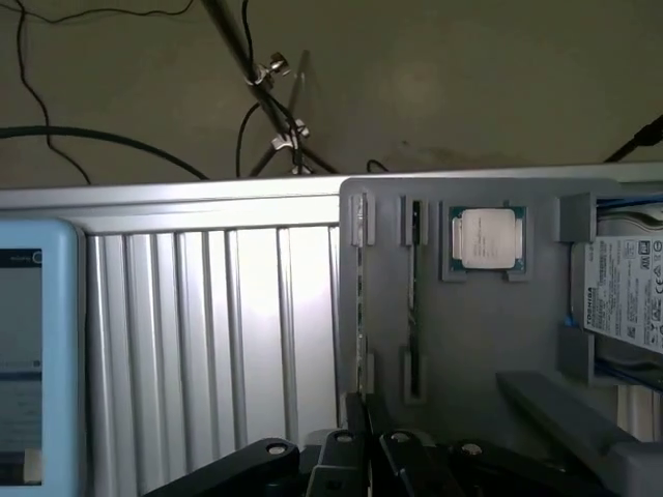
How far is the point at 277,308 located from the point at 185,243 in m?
0.085

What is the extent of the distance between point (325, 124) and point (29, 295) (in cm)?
99.1

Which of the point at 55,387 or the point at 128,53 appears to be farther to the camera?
the point at 128,53

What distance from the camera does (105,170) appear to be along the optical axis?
3.850ft

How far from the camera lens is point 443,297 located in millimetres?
299

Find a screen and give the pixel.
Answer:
[31, 353]

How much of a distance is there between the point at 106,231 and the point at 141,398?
13.1cm

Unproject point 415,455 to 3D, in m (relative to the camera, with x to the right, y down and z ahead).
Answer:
(0.020, 0.048, 0.097)

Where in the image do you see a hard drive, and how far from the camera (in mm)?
[627, 295], 233 mm

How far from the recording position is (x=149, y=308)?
31.1 centimetres

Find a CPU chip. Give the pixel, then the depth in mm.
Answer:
[487, 241], 284 mm

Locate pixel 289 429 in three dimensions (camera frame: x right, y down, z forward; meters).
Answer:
(-0.032, 0.135, 0.313)

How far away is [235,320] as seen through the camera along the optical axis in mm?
312

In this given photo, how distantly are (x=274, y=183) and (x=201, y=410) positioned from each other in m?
0.183

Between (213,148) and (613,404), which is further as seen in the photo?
(213,148)

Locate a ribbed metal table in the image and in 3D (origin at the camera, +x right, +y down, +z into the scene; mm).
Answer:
(208, 331), at (-94, 60, 313)

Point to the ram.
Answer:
(359, 300)

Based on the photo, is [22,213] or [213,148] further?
[213,148]

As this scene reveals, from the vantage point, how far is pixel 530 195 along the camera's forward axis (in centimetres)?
29.6

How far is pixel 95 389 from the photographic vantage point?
31.1 centimetres

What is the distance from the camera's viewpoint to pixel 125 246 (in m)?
0.312

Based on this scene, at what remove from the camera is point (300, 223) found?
1.012 ft
